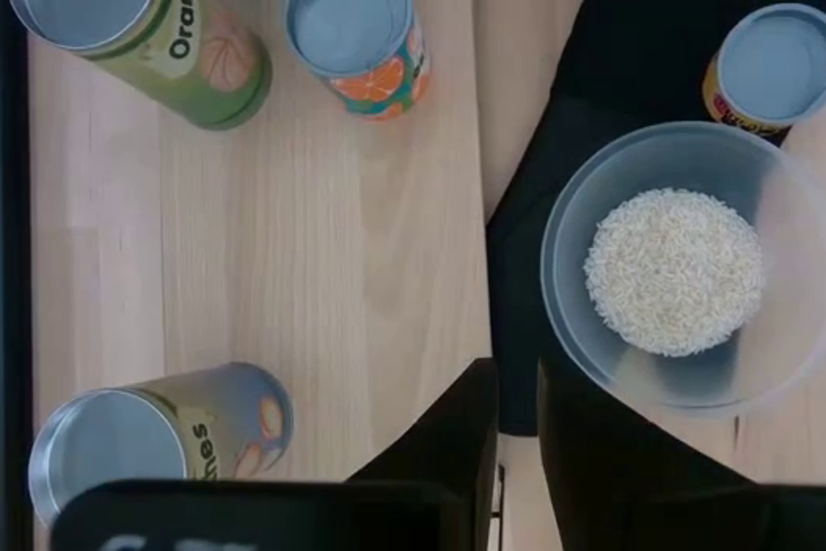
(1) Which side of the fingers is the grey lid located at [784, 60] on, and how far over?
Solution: right by 16.7cm
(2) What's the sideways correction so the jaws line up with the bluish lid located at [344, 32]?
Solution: left by 7.0cm
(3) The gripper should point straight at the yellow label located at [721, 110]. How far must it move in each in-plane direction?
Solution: right by 13.8cm / up by 5.2cm
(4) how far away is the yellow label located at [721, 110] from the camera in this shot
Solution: 29.5cm
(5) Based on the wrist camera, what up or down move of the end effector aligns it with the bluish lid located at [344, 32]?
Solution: up by 8.8cm
